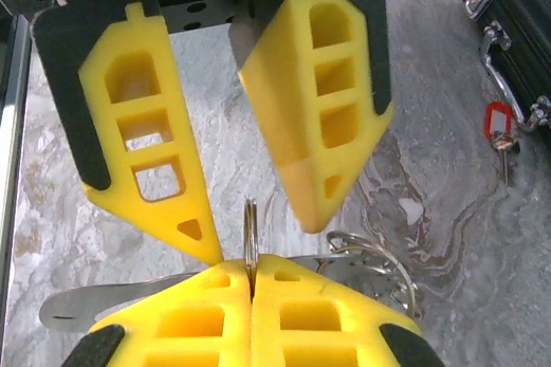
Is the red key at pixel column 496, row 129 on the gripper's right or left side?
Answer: Right
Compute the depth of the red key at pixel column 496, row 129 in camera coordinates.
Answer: 0.369 metres
